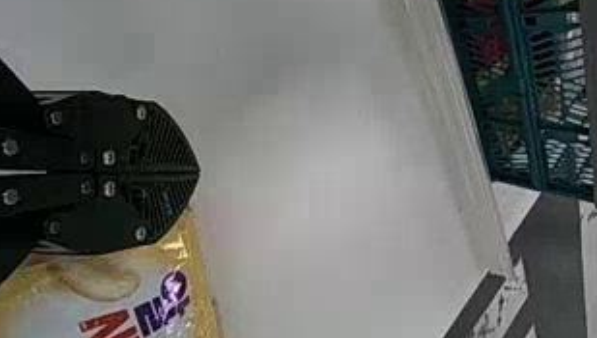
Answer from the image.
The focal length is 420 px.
depth from camera for the surface at (201, 238)
Use inches. Leave out the unit.
=> 11.2
How far away does the surface at (205, 80) sit from the point where this was shot (inches)? Leave out the unit.
=> 10.5
Do you think the surface at (588, 219) or the surface at (460, 319) is closer to the camera?
=> surface at (460, 319)
Compute the depth of the surface at (348, 109) in camera coordinates. Use inches. Leave out the unit.
=> 13.4
